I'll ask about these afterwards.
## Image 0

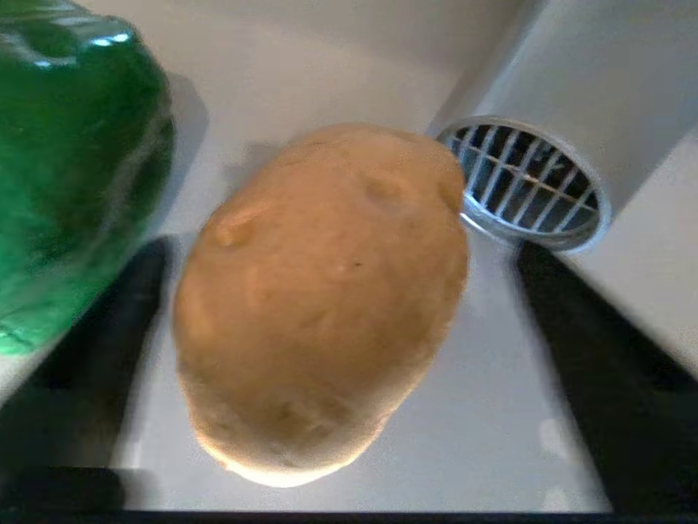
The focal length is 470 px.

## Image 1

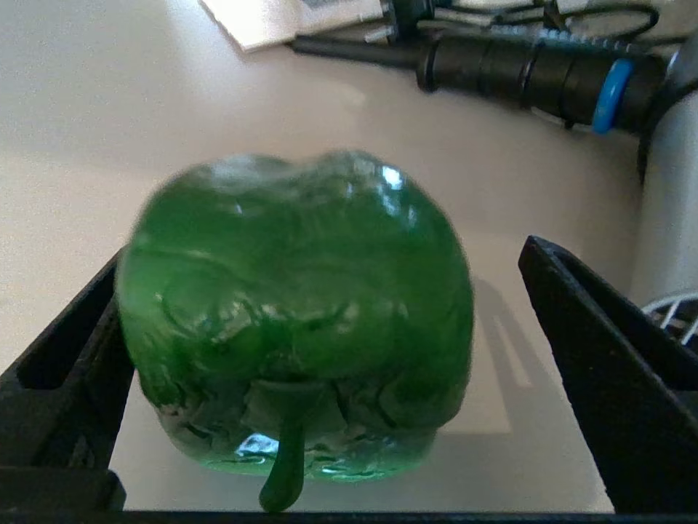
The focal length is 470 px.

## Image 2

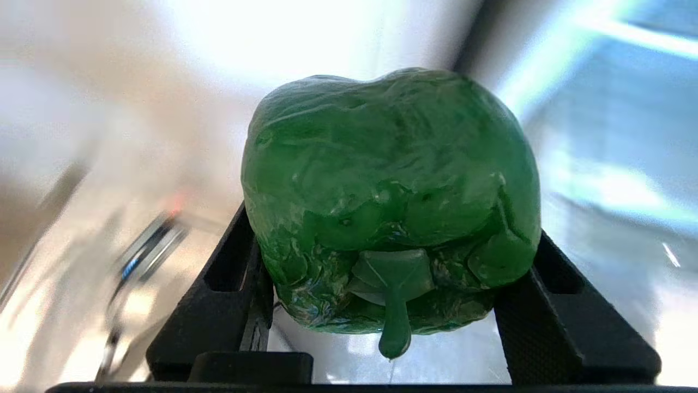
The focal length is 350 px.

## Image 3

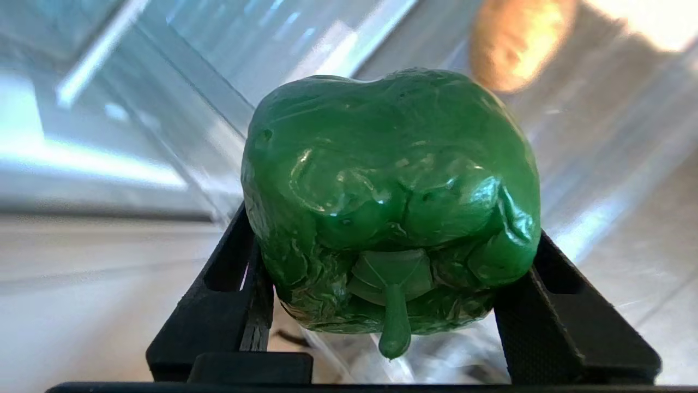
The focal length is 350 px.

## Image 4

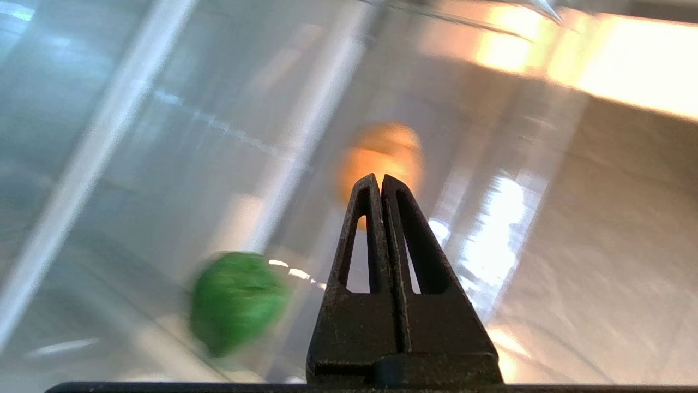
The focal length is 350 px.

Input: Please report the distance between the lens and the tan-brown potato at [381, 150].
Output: Around 0.272m.
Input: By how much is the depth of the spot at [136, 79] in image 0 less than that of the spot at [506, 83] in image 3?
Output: 0.147m.
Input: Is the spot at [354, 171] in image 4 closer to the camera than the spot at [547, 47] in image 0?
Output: No.
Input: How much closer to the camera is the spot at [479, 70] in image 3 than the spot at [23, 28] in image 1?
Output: 0.039m.
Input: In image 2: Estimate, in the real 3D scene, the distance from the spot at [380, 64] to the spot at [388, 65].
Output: Around 0.007m.
